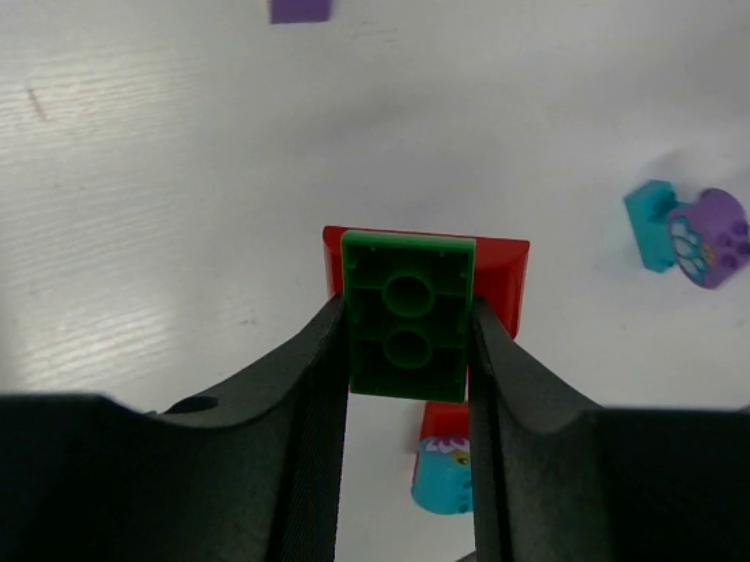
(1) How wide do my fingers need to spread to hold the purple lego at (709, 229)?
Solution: 5.4 cm.
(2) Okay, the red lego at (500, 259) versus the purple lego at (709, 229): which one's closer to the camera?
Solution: The red lego.
